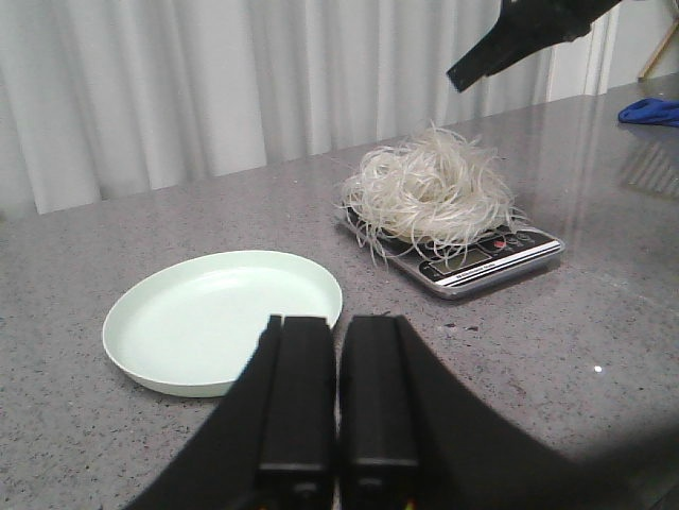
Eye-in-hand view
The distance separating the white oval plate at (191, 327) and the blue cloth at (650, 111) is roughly 87.9 centimetres.
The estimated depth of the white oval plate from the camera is 42.5 centimetres.
